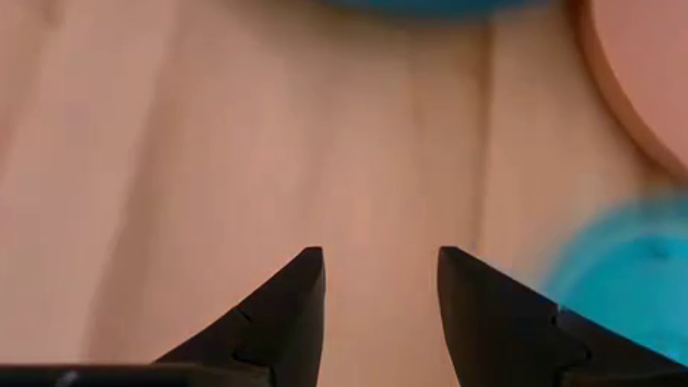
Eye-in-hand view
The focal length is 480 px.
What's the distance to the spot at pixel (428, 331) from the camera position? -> 18.8 cm
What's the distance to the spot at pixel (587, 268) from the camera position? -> 20.3 cm
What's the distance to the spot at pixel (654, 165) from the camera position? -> 21.9 cm
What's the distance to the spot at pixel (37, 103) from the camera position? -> 18.5 cm
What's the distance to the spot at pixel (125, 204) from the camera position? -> 18.2 cm
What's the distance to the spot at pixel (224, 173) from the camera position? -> 19.0 cm
